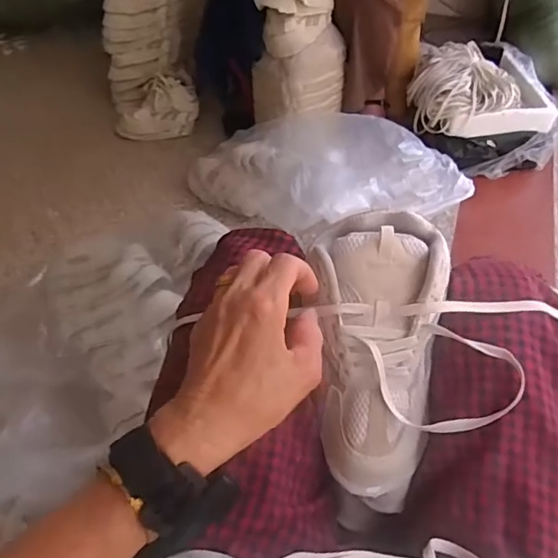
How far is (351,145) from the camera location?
109.1 cm

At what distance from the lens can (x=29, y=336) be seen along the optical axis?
2.703ft

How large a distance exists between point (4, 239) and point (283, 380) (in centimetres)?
101.2

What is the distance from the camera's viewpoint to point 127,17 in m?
1.342

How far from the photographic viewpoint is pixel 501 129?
118.3 cm

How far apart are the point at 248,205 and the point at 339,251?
779mm

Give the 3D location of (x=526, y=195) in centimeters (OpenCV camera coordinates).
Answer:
(59.2, -20.0, 121.7)

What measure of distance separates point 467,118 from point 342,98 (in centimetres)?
29.2

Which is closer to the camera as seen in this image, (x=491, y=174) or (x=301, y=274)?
(x=301, y=274)

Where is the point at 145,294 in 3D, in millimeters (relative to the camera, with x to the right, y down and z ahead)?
(-209, 24, 829)

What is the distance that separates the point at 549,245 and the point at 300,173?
1.873 feet

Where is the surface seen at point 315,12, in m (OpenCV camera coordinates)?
(0.076, -0.548, 1.061)

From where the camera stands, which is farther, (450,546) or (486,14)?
(486,14)

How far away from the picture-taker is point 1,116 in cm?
147.4

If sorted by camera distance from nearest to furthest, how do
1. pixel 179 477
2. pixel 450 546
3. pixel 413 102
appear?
pixel 179 477 → pixel 450 546 → pixel 413 102

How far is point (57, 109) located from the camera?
4.973 feet

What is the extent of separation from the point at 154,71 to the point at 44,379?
0.925 meters

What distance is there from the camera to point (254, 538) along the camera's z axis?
36.1 centimetres

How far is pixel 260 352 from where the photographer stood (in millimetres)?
316

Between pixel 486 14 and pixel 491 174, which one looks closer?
pixel 491 174

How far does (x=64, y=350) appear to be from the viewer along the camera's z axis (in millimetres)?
836

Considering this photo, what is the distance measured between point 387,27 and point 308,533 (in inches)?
41.59

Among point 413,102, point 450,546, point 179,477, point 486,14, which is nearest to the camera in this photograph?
point 179,477
